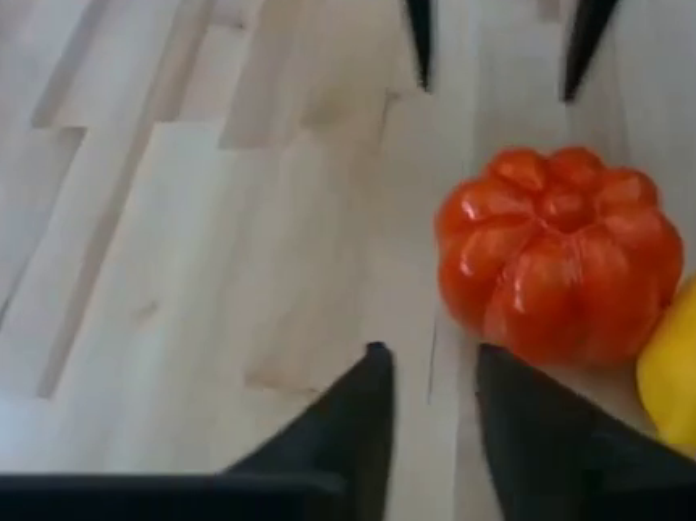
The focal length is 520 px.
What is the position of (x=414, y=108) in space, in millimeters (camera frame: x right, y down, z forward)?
(34, -77, 266)

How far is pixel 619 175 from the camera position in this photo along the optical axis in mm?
164

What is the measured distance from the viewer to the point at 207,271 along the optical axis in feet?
0.818

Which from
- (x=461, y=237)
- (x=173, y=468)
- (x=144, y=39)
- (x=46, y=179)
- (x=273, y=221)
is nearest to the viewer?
(x=461, y=237)

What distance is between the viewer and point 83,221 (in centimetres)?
28.2

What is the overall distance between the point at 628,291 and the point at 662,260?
0.017 m

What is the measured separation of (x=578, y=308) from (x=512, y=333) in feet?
0.069

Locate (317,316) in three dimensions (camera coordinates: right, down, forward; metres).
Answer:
(-0.013, 0.024, 0.225)

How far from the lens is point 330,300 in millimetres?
227

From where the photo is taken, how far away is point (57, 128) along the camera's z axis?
12.65 inches

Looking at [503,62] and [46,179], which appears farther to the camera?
[46,179]

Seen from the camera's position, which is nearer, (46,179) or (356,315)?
(356,315)

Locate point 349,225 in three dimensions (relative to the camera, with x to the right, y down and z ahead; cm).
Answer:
(0.1, -1.6, 24.3)

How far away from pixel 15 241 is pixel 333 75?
0.623ft

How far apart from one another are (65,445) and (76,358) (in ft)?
0.126

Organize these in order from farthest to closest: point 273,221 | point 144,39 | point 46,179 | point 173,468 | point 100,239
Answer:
1. point 144,39
2. point 46,179
3. point 100,239
4. point 273,221
5. point 173,468

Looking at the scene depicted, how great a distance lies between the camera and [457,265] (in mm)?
168

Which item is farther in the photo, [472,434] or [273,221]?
[273,221]

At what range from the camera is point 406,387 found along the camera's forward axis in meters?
0.202

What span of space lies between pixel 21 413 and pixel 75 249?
0.082 metres

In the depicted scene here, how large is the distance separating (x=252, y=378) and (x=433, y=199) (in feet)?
0.366

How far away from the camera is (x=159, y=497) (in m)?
0.035

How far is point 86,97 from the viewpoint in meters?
0.329
